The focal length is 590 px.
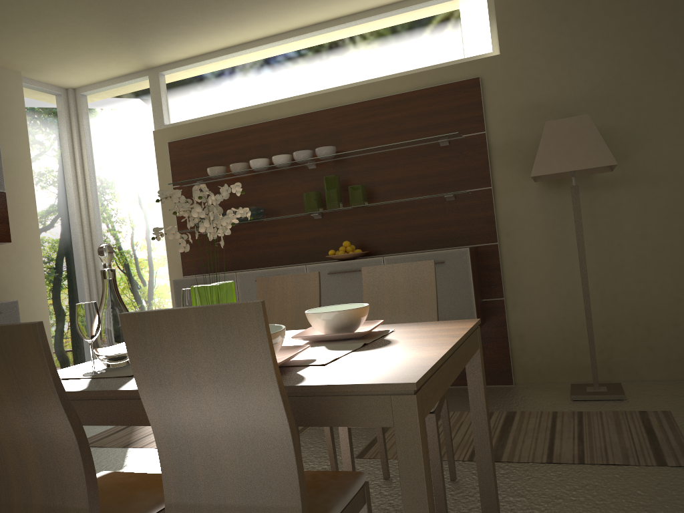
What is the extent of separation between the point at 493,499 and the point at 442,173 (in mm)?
2694

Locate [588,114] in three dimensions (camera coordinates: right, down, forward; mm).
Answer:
(1528, -881, 3677)

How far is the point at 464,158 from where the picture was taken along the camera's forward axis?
14.3ft

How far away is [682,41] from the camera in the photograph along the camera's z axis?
3853 millimetres

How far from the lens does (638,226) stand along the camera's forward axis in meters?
3.99

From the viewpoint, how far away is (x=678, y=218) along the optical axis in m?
3.91

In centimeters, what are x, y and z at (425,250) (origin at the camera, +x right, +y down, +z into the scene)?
(64, -4, 449)

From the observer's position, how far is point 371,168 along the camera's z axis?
4.62m

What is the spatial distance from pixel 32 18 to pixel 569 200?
4006 mm

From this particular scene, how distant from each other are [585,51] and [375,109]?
60.3 inches

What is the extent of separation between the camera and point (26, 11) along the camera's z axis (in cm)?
408

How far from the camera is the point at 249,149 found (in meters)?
5.00

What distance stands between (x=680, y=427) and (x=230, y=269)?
3.49 metres

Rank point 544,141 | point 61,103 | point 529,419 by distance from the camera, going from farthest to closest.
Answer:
point 61,103 > point 544,141 > point 529,419

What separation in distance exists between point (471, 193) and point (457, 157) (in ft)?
0.94

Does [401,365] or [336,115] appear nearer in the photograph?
[401,365]

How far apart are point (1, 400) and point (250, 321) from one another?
2.35ft

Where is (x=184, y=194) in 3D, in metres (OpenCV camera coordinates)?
(-1.40, -0.55, 5.26)

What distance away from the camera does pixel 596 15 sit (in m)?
4.03

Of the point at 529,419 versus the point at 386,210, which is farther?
the point at 386,210

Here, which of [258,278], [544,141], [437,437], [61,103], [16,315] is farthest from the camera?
[61,103]

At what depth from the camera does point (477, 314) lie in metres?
4.06

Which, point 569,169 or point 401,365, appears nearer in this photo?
point 401,365
